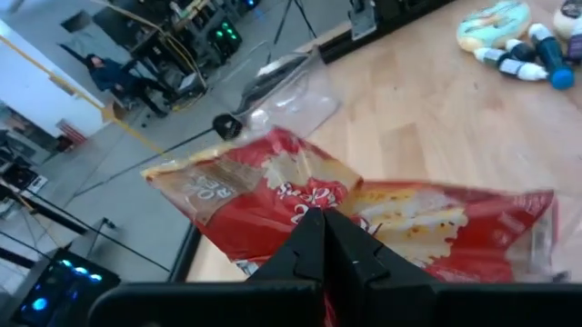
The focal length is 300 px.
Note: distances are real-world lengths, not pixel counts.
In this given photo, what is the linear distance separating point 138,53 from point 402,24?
4727 mm

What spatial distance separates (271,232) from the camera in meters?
0.120

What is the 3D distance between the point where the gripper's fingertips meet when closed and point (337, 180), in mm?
34

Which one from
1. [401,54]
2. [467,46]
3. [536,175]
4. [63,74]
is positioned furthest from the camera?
[63,74]

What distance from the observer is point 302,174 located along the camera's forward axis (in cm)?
13.6

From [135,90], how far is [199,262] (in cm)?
487.8

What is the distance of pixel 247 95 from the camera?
0.706 m

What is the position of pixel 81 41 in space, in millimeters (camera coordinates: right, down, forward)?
(-3267, -1939, 4493)

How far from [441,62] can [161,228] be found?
2483 millimetres

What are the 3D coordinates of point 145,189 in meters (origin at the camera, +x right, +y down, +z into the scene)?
(-1.602, 0.242, 3.168)

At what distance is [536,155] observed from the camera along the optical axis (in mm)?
266

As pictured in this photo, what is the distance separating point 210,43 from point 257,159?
5079 millimetres

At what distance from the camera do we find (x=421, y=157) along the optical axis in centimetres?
33.5

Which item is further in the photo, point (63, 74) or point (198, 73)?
point (63, 74)

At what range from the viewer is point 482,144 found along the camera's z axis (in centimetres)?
30.3

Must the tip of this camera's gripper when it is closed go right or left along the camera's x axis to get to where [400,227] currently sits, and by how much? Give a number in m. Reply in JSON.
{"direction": "right", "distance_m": 0.036}

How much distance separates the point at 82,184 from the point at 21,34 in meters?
2.667

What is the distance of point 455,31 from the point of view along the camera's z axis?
0.457 metres

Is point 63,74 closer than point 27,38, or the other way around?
point 27,38

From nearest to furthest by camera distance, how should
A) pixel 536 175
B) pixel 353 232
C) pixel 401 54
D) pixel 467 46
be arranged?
pixel 353 232, pixel 536 175, pixel 467 46, pixel 401 54

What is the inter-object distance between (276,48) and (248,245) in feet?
12.960

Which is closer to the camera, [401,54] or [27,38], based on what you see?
[401,54]

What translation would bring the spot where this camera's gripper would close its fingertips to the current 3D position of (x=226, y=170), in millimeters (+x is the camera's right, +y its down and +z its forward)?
(-41, -18, 26)

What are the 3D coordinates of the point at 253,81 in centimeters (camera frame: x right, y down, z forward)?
(-10.3, -22.0, 75.6)

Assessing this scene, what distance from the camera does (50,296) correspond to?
1930 mm

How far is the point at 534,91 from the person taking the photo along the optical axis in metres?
0.311

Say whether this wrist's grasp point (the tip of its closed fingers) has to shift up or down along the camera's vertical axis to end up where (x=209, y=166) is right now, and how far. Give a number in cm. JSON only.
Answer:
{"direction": "up", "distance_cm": 1.9}
